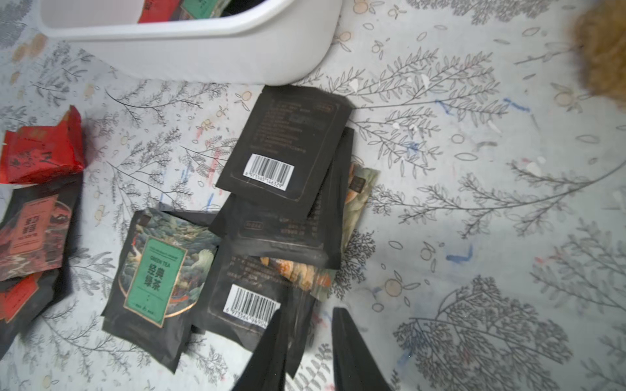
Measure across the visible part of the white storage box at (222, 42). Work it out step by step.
True span ≈ 18.5 cm
Edge pixels: (78, 42), (330, 42)
Span in pixels = 330 - 78 = 252 px
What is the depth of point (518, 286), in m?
0.111
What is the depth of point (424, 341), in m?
0.118
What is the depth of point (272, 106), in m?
0.164
